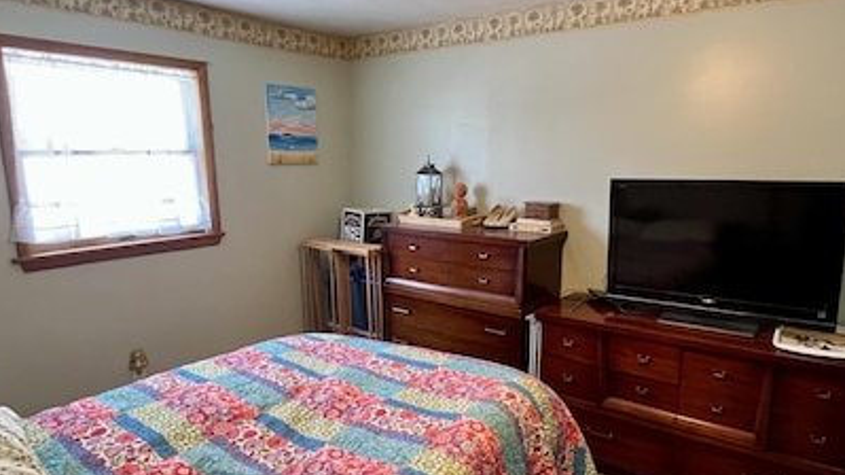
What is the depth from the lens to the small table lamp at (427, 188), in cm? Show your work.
Edge pixels: (427, 158), (426, 216)
Actual size parallel to the image plane: about 38.1 cm
Size in the image = sqrt((427 - 426)^2 + (216 - 158)^2) = 58 px
Focal length: about 530 px
Depth = focal length * actual size / size in the image = 530 * 38.1 / 58 = 348.2 cm
